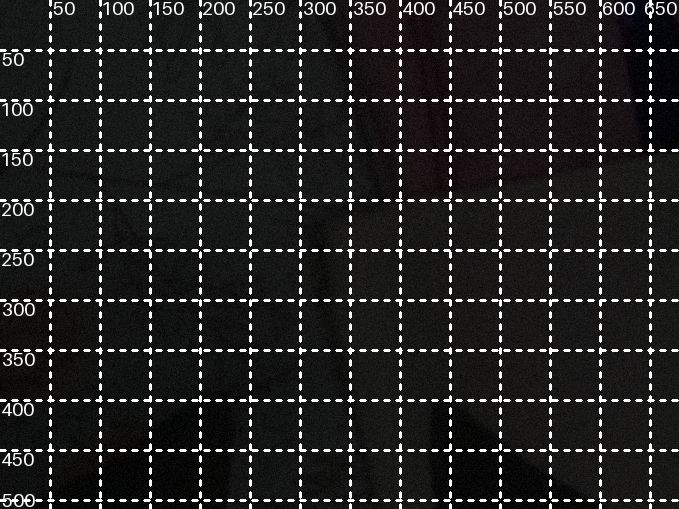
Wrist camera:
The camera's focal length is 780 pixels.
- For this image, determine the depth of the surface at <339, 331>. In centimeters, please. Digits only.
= 17.4
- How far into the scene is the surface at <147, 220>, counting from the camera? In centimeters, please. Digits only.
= 15.7
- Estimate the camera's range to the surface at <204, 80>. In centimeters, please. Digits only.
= 15.7
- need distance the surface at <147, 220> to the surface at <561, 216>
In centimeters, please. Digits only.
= 9.2
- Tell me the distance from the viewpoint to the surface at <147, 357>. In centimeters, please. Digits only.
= 16.1
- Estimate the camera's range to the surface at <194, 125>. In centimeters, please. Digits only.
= 15.7
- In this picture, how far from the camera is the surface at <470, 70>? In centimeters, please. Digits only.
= 16.7
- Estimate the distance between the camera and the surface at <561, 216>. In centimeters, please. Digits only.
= 17.9
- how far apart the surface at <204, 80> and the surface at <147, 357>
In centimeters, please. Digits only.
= 5.7
